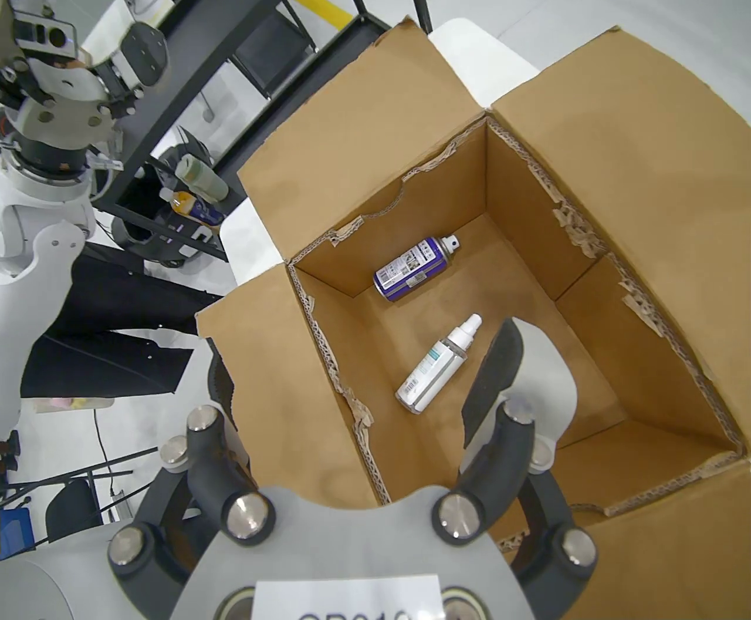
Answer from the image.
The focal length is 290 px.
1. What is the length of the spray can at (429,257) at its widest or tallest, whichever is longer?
11.9 centimeters end to end.
